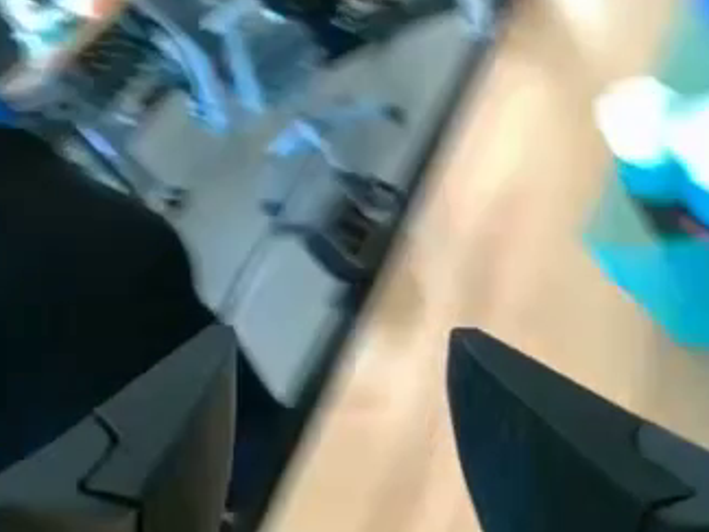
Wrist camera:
- Tell me the distance from the camera to the spot at (243,219). Reply in plain English.
- I'd estimate 298.5 centimetres.
- Guess how far the spot at (306,118) is from the lens. Reply in plain English.
- Roughly 288.3 centimetres from the viewpoint.
- delta depth the spot at (313,487) vs the spot at (491,400)? Reply in plain English.
- Looks like 29.3 centimetres.
- Farther one, the spot at (561,214) or the spot at (149,445)? Reply in plain English.
- Probably the spot at (561,214).
- The spot at (646,345) to the spot at (306,118), how far? Reply in plain English.
- Looks like 265.4 centimetres.
- Looking at this photo, what's the depth of the spot at (646,345)? Reply in plain English.
- Its depth is about 32.9 centimetres.
